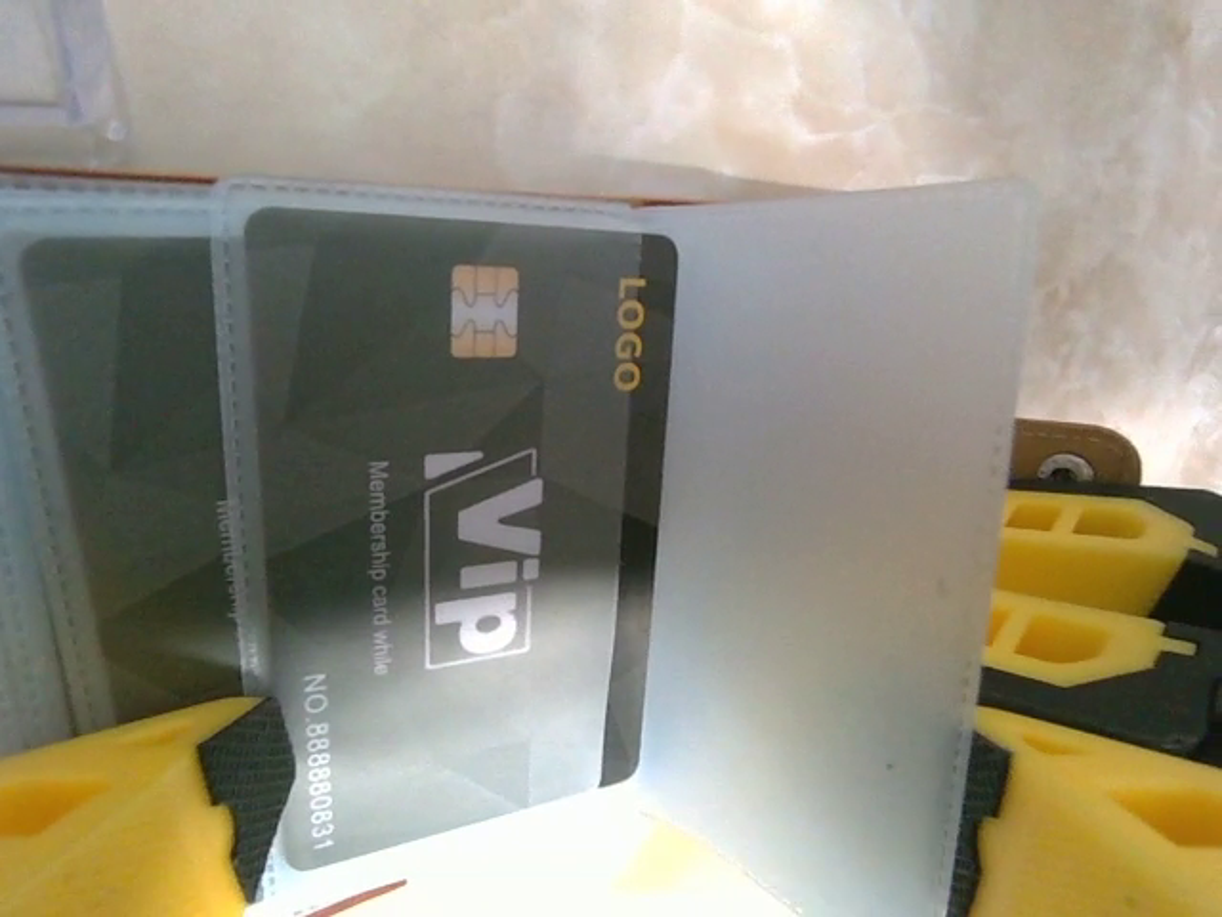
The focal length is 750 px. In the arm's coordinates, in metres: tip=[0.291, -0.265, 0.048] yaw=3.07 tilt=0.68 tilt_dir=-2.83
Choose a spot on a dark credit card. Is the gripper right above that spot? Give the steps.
Dark credit card: pixel (459, 554)
Where the gripper would land: (524, 677)
Error right in the picture ≈ -0.010 m
Error up in the picture ≈ 0.021 m
Picture right, in the arm's axes = (cos(yaw), sin(yaw)) = (cos(3.07), sin(3.07)) = (-0.997, 0.072)
Picture up, in the arm's axes = (-sin(yaw), cos(yaw)) = (-0.072, -0.997)
Move = error right × picture right + error up × picture up = -0.010 × (-0.997, 0.072) + 0.021 × (-0.072, -0.997) = (0.008, -0.022) m
Target = tip + move = (0.291, -0.265) + (0.008, -0.022) = (0.299, -0.287) m
Length of the move = √(0.008² + (-0.022)²) = 0.023 m
Lined up (within 0.02 m)? 0.023 ≥ 0.02, so no
